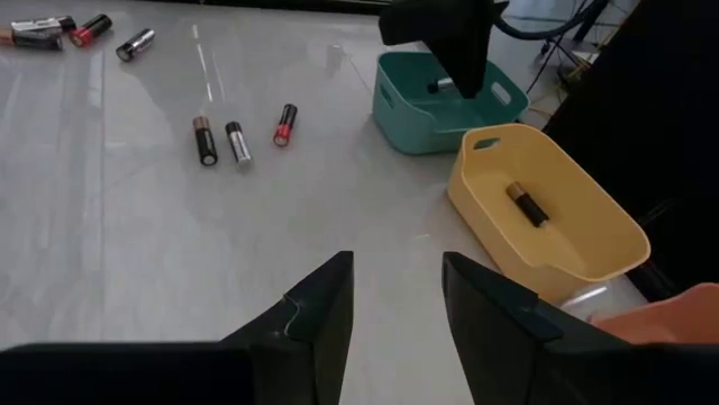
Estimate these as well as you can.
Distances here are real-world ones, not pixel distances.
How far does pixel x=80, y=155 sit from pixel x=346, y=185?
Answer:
21.0 centimetres.
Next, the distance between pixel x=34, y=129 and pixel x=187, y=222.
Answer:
15.1 centimetres.
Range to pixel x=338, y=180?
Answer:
32.5 centimetres.
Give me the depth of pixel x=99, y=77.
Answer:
33.8 centimetres.
